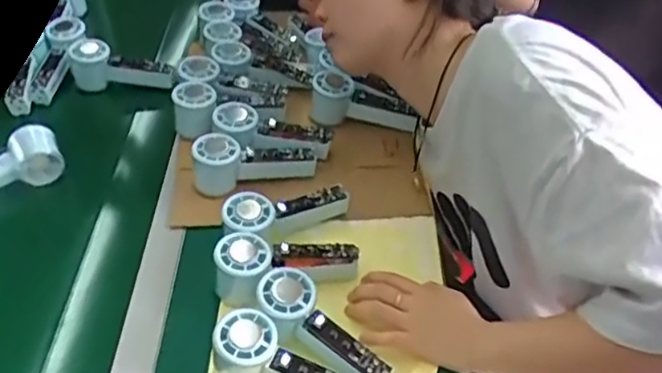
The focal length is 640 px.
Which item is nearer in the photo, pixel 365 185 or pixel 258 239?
pixel 258 239

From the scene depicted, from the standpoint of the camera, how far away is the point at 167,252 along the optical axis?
708 mm

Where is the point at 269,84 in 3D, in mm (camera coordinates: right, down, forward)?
(-85, -141, 872)

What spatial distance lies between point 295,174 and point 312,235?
9.3 cm

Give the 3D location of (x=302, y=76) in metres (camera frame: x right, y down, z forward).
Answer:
(-0.040, -0.154, 0.893)

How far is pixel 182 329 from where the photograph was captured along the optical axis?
0.638m

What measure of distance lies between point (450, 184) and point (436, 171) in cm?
3.6

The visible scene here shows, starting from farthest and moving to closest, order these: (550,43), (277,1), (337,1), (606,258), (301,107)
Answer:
(277,1) > (301,107) > (337,1) > (550,43) > (606,258)

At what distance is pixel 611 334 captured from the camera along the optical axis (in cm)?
51.1

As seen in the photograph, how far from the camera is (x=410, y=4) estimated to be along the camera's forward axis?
672 mm

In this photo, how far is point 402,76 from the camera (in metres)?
0.719

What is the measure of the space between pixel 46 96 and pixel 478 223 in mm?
621

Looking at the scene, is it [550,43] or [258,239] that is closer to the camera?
[550,43]

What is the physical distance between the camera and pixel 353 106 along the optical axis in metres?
0.855

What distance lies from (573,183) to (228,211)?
0.350 metres

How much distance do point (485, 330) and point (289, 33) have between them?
543mm

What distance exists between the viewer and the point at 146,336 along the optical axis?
0.639 m

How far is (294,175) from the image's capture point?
0.789 meters

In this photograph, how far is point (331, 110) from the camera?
33.77 inches

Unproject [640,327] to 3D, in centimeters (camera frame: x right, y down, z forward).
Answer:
(23.6, 10.7, 49.3)

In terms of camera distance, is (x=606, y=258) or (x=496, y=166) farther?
(x=496, y=166)

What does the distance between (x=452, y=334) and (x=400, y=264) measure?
12.6 cm

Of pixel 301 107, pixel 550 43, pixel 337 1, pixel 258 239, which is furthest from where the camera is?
pixel 301 107
